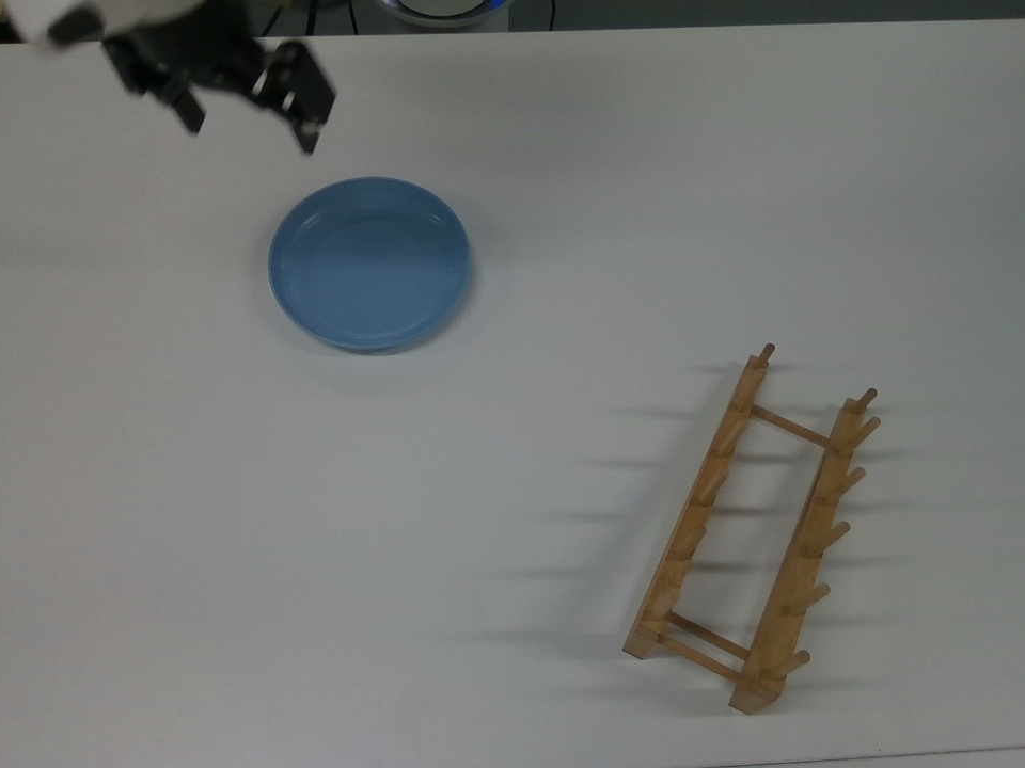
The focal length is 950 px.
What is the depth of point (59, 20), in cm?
52.7
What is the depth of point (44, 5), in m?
0.526
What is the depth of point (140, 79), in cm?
67.6
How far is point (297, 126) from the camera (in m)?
0.687
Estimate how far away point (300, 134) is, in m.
0.695
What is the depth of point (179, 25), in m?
0.567
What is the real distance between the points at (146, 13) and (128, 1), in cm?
1.4
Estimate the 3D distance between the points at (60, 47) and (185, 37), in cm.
7.1
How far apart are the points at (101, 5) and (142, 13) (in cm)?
2.3
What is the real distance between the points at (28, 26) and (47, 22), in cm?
1.2
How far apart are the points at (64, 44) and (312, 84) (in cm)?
15.8
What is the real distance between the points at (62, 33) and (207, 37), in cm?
8.4
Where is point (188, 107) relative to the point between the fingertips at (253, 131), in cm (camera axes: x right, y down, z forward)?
-4.5, -1.4, -1.5
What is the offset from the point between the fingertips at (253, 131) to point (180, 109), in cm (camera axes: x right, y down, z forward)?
-4.6, -1.0, -2.5
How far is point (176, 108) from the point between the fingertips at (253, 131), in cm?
5.7
